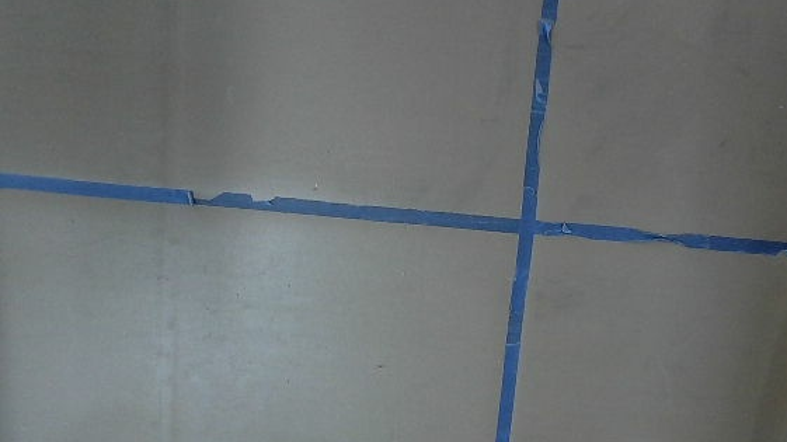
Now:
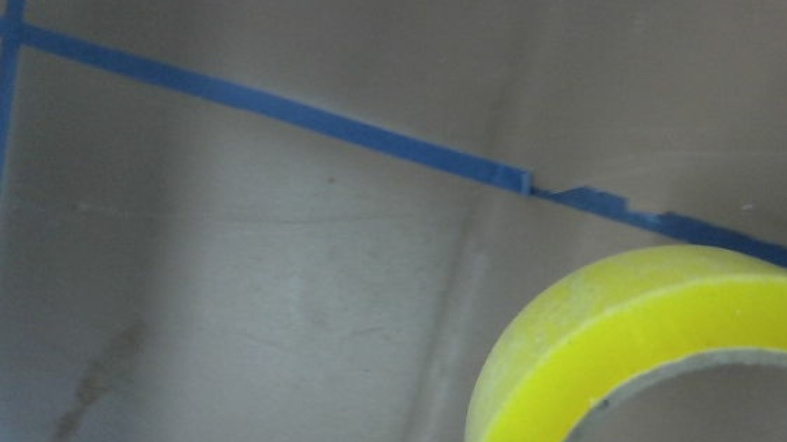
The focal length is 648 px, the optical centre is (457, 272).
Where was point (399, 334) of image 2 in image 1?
[139, 308]
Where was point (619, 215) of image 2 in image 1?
[248, 205]
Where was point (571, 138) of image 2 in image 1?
[208, 165]
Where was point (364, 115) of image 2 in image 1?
[81, 177]
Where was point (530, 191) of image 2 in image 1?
[194, 202]
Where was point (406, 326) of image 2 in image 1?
[142, 302]
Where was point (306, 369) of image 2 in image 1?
[87, 345]
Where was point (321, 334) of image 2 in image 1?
[91, 320]
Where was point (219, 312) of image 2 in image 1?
[20, 322]
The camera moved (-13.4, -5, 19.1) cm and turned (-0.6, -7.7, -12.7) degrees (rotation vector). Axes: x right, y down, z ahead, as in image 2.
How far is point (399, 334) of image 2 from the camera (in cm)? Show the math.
Match in image 1: (139, 308)
Lens distortion: small
Without the rotation = (139, 308) rotated by (0.6, 7.7, 12.7) degrees = (241, 242)
Disparity in x = 241 - 399 = -158 px
Pixels from centre = 241 - 457 = -216 px
Depth = (focal length · move right - pixels from centre · move ahead) / disparity = (648 · (-13.4) - (-216) · 19.1) / (-158) = (-8683.2 - (-4125.6)) / (-158) = -4557.6 / (-158) = 28.8 cm
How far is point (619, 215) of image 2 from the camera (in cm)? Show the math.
Match in image 1: (248, 205)
Lens distortion: small
Without the rotation = (248, 205) rotated by (0.6, 7.7, 12.7) degrees = (359, 167)
Disparity in x = 359 - 619 = -260 px
Pixels from centre = 359 - 457 = -98 px
Depth = (focal length · move right - pixels from centre · move ahead) / disparity = (648 · (-13.4) - (-98) · 19.1) / (-260) = (-8683.2 - (-1871.8)) / (-260) = -6811.4 / (-260) = 26.2 cm
